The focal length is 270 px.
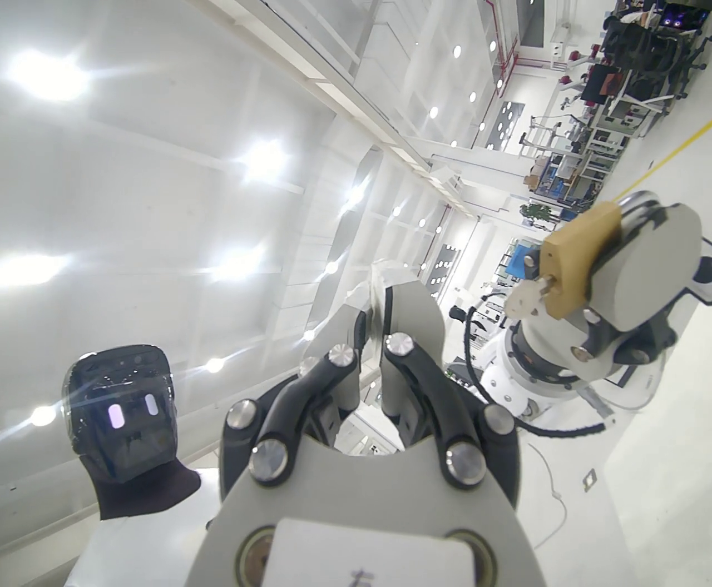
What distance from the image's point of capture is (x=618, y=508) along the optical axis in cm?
36.4

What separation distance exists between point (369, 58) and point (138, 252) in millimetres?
3716

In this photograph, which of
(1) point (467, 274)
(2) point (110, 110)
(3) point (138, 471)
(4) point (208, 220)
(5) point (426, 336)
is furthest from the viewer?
(1) point (467, 274)

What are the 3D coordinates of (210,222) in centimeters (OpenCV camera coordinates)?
(-174.4, -70.7, 309.9)

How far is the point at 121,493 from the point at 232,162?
129.04 inches

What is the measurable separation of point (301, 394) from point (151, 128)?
10.698 ft

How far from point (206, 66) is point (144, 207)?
4.893ft

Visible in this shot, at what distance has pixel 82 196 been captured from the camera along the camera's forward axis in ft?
7.060

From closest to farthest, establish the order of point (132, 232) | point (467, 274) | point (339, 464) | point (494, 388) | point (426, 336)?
point (339, 464), point (426, 336), point (494, 388), point (132, 232), point (467, 274)

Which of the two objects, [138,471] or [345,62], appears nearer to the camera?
[138,471]

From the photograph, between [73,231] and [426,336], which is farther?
[73,231]

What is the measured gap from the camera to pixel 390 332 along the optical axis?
10.0 centimetres

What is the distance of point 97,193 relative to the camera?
2.226m

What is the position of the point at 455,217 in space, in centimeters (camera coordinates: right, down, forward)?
(243.0, -158.0, 655.0)

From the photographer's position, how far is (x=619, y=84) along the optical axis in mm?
2831

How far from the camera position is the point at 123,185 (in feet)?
7.705

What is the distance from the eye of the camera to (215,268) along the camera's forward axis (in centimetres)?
339.5

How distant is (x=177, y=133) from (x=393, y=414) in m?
3.313

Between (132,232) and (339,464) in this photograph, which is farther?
(132,232)

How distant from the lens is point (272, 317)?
443.3cm

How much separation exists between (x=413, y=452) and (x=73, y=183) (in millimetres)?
3305

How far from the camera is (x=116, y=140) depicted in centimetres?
216.1

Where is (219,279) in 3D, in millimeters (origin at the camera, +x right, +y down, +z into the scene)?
(-1844, -21, 3509)
